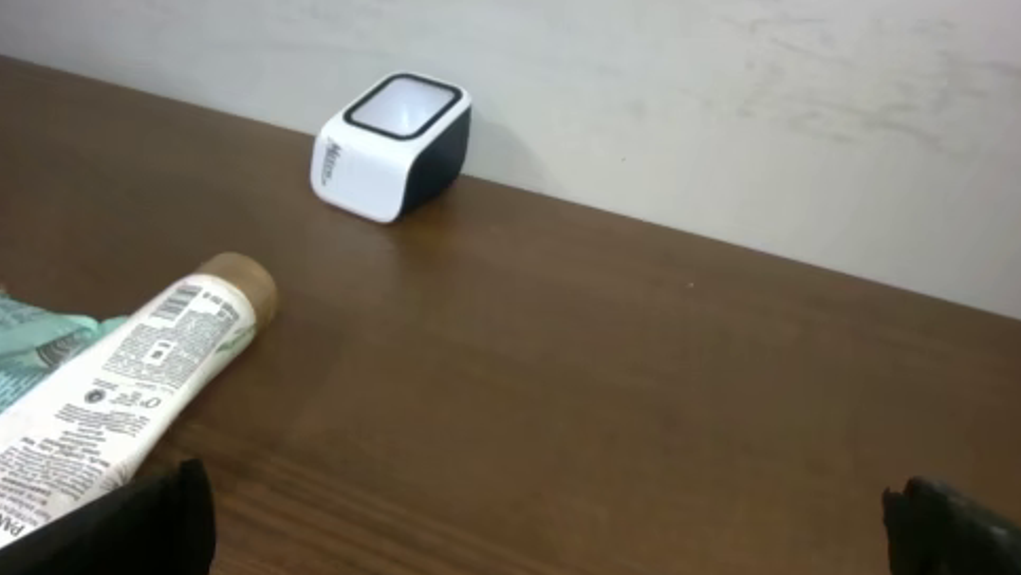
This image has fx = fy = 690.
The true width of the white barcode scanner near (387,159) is 4.8 inches.
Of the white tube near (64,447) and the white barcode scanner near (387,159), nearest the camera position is the white tube.
